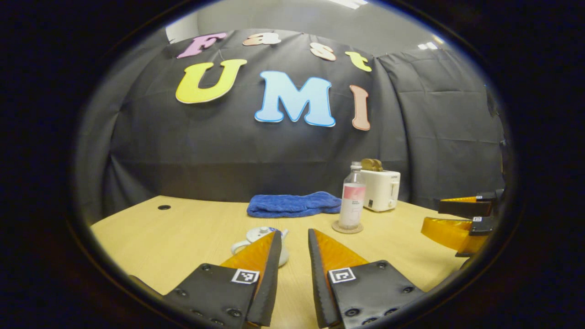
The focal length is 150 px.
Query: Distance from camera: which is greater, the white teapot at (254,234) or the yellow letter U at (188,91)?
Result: yellow letter U
